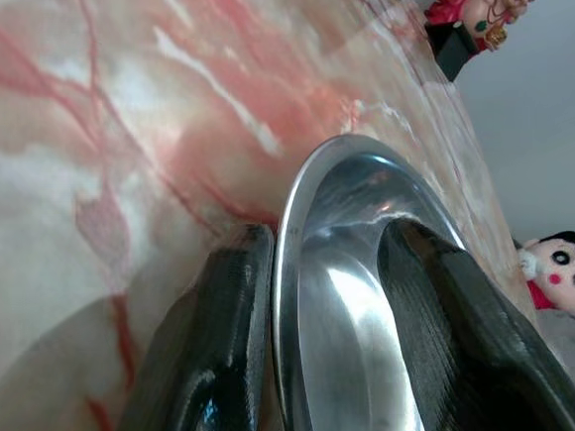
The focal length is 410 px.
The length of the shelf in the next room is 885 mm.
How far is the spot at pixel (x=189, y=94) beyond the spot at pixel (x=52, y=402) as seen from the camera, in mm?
70 mm.
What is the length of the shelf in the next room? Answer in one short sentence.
The shelf in the next room is 885 mm long.
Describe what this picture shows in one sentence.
Two dark gripper fingers are positioned on either side of the rim of a shiny metal dish, with colorful figures partly visible at the right edge.
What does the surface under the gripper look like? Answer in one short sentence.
It is a marble-patterned surface in cream, white and reddish pink.
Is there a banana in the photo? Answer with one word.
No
